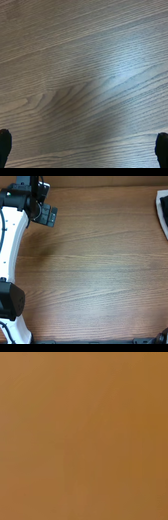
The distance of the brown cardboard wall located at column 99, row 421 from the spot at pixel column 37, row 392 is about 0.10 metres.
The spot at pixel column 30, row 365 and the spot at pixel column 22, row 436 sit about 0.10 metres from each other.
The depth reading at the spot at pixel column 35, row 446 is 0.47 metres.
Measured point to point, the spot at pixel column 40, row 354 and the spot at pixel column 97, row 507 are 0.26 metres apart.
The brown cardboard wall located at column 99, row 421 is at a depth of 0.49 metres.
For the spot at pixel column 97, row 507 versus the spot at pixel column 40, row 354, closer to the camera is the spot at pixel column 40, row 354.
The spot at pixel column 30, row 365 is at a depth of 0.43 metres.
